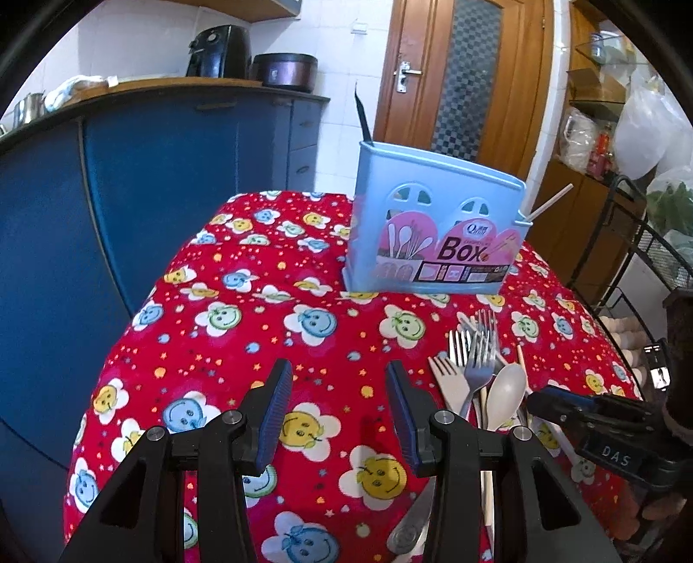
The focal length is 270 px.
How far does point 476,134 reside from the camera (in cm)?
106.0

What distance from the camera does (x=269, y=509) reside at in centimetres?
10.6

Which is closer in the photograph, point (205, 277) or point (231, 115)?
point (205, 277)

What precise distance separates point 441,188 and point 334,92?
134.4 centimetres

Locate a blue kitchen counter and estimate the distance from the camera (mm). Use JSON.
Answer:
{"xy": [152, 165], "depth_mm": 386}

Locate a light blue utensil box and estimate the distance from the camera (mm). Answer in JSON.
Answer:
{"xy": [433, 234], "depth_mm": 214}

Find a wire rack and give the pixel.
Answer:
(628, 269)

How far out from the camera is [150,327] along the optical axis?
180 millimetres

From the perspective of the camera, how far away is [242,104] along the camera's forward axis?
577mm

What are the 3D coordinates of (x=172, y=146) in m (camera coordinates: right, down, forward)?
(-0.357, -0.318, 0.417)

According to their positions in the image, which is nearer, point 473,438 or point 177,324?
point 473,438

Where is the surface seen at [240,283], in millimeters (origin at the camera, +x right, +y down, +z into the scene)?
(-101, -13, 255)

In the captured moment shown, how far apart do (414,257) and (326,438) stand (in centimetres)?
16.4

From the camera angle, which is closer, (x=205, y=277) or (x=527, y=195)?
(x=205, y=277)

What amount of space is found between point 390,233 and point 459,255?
74 millimetres

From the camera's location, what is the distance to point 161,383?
14.9 cm

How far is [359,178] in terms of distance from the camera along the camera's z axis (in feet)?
0.709

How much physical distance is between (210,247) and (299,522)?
29.1cm

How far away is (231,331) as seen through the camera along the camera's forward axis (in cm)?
19.1

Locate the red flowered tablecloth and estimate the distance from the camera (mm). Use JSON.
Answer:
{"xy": [243, 329], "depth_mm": 193}

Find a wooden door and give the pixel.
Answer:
[468, 78]

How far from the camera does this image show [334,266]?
299 millimetres
